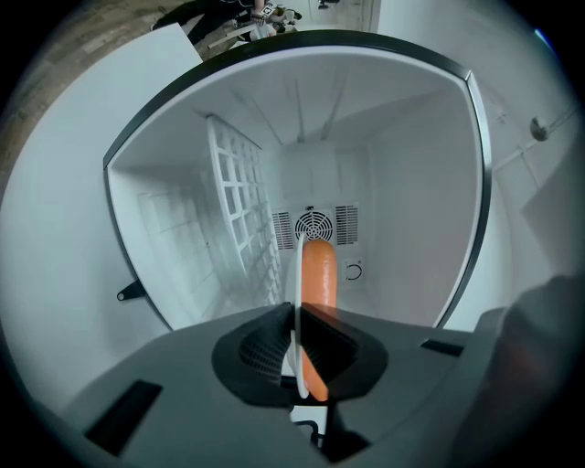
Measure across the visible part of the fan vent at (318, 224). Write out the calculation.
Real span ≈ 8.1 cm
Edge pixels: (295, 223), (332, 225)
Span in the image = √((332 − 295)² + (225 − 223)²) = 37 px
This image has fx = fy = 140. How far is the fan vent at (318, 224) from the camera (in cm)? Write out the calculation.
Depth = focal length × real span ÷ span in the image = 140 × 8.1 ÷ 37 = 30.6 cm
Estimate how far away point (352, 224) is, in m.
0.294
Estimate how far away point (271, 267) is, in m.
0.254
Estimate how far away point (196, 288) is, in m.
0.244
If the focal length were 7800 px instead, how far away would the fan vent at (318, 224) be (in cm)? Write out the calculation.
Depth = focal length × real span ÷ span in the image = 7800 × 8.1 ÷ 37 = 1707.6 cm
